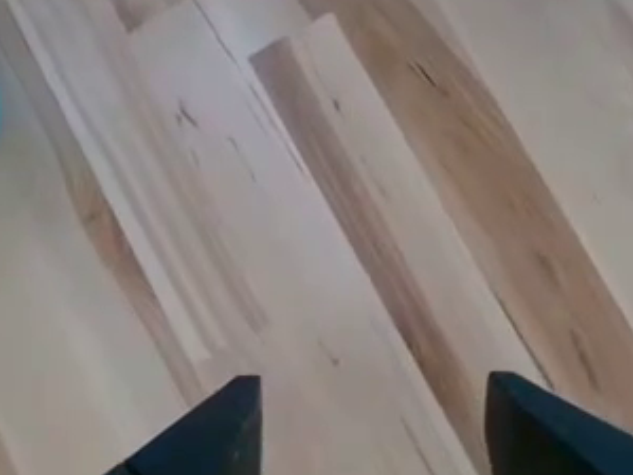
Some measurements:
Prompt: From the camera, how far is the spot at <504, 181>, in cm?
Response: approx. 30.7cm

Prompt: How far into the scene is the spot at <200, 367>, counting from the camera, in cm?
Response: approx. 30.6cm

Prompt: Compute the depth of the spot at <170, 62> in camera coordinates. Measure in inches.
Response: approx. 12.9in

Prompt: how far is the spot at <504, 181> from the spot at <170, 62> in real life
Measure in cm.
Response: approx. 16.4cm

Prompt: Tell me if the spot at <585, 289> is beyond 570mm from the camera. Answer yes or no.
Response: no

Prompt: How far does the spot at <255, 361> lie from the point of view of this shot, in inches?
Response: approx. 12.0in

